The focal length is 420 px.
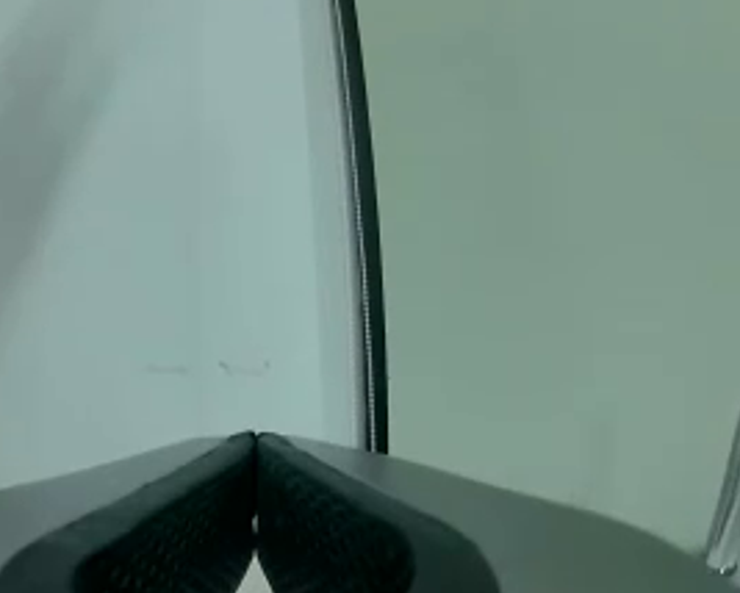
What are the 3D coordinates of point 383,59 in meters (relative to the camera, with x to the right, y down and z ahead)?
(0.025, -0.257, 0.421)

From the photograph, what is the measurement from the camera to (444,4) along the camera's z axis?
0.412m

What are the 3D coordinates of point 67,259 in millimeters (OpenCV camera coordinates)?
(-279, -29, 324)

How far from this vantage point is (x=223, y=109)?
0.299 metres

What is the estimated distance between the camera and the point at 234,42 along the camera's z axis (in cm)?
29.6

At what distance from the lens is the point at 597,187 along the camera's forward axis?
0.408m

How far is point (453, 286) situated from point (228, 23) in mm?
321

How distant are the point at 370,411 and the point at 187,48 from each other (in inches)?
15.44

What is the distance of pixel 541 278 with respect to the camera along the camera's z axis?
413mm

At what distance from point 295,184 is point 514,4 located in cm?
34.7

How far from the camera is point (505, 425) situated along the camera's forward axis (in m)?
0.420

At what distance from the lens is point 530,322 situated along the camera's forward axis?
16.32 inches

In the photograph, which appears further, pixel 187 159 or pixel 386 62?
pixel 386 62

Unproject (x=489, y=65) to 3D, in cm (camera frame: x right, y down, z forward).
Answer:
(13.6, -23.9, 41.0)

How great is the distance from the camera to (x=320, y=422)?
0.298 m

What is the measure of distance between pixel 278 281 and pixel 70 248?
0.214 meters

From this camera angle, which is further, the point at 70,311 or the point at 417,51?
the point at 417,51

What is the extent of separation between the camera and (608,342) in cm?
41.1

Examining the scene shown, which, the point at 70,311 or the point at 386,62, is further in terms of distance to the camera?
the point at 386,62

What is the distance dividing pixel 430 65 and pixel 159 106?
287 millimetres

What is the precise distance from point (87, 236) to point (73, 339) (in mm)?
99
